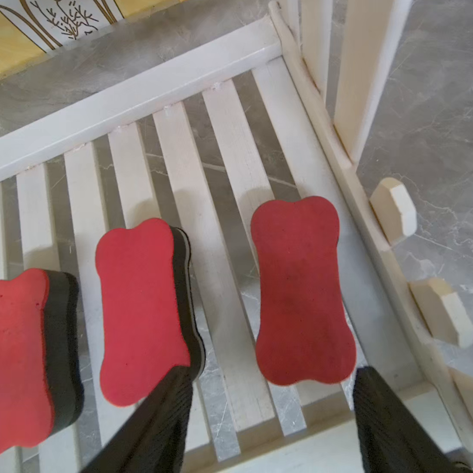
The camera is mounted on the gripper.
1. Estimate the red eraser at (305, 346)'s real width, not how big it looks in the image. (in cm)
3.2 centimeters
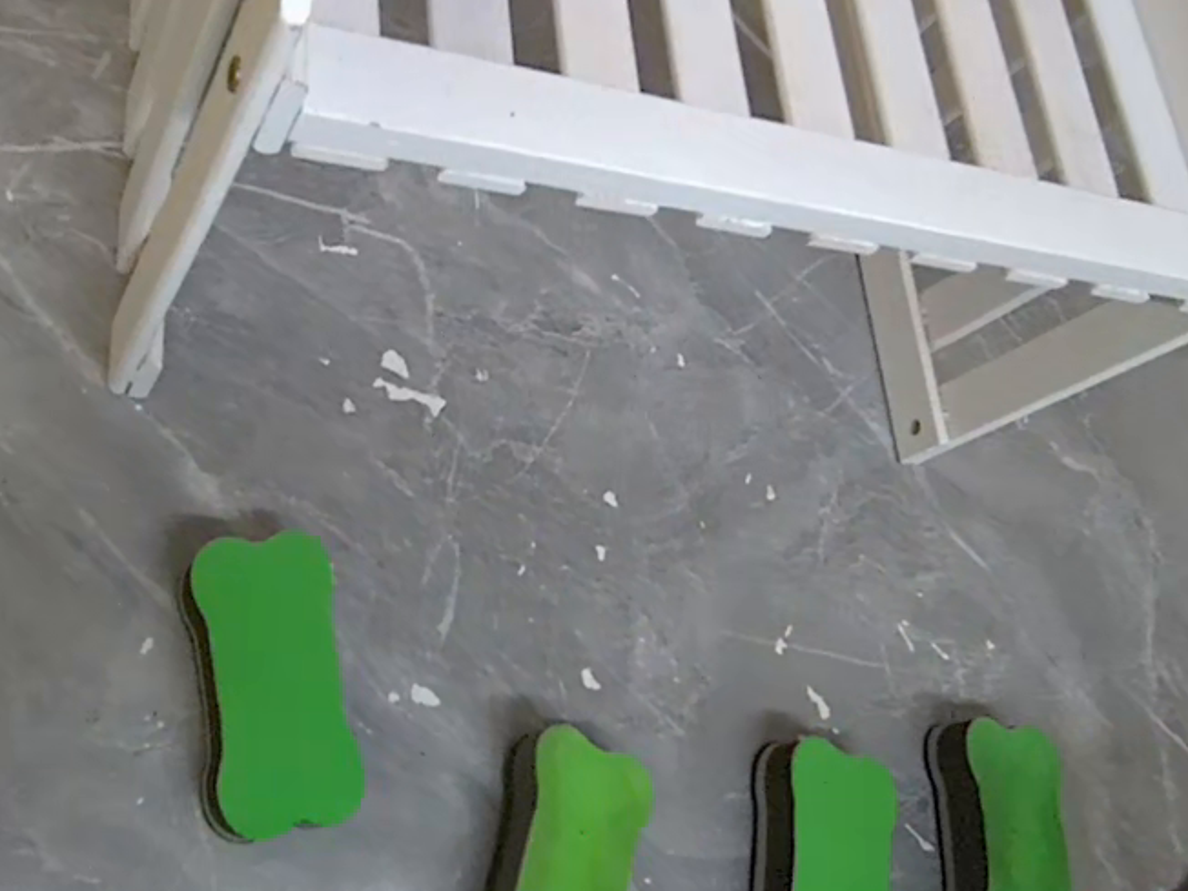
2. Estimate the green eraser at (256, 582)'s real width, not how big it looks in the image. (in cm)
3.4 centimeters
